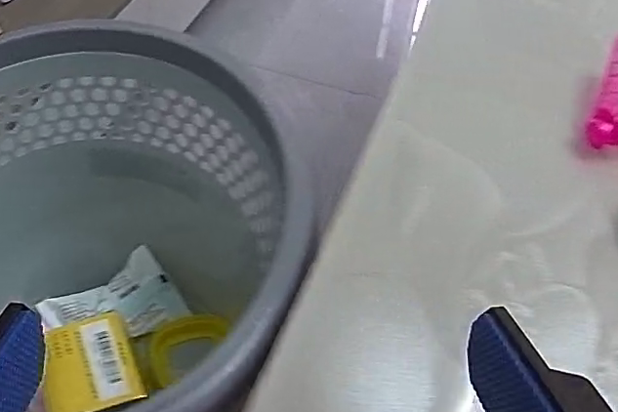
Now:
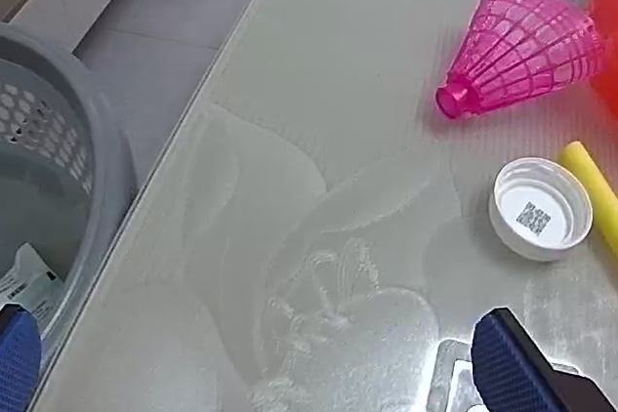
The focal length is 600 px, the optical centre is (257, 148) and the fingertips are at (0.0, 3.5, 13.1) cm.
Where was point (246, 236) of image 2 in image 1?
[443, 237]
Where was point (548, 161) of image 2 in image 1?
out of view
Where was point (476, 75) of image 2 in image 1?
out of view
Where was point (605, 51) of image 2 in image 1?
out of view
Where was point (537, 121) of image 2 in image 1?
out of view
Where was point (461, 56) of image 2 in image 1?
[604, 95]
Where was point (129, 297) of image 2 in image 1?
[348, 285]
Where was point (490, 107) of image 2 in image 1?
out of view
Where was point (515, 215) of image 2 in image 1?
out of view
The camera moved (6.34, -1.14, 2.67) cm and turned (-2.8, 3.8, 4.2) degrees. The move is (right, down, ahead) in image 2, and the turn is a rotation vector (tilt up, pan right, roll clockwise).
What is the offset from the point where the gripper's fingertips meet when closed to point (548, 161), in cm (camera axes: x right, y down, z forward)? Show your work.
In image 1: out of view, so can't triangulate
Estimated depth: about 21.2 cm
Right of the camera: about 11.2 cm
Down from the camera: about 0.5 cm
From the fingertips = (right, down, depth) - fingertips = (11.2, 0.5, 21.2) - (0.0, 3.5, 13.1) = (11.2, -3.0, 8.1) cm
Is that point where the fingertips would close? no
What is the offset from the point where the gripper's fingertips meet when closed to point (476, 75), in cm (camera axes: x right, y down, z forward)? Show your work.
In image 1: out of view, so can't triangulate
Estimated depth: about 22.5 cm
Right of the camera: about 8.7 cm
Down from the camera: about -2.9 cm
From the fingertips = (right, down, depth) - fingertips = (8.7, -2.9, 22.5) - (0.0, 3.5, 13.1) = (8.7, -6.4, 9.4) cm
Is that point where the fingertips would close? no
